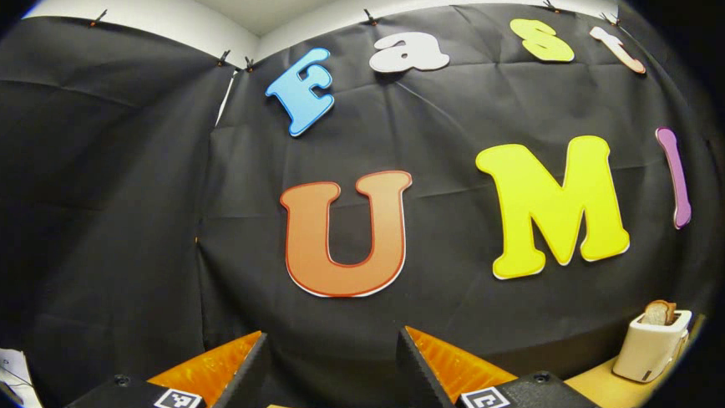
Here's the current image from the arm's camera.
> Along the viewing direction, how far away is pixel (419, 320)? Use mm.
Somewhere near 449 millimetres.
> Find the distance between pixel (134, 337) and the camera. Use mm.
Approximately 379 millimetres.
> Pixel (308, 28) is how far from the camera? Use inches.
I'd estimate 45.3 inches.
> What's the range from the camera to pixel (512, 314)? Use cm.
40.2 centimetres, roughly.
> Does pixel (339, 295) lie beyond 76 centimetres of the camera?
No.
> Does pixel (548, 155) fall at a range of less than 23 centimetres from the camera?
No.
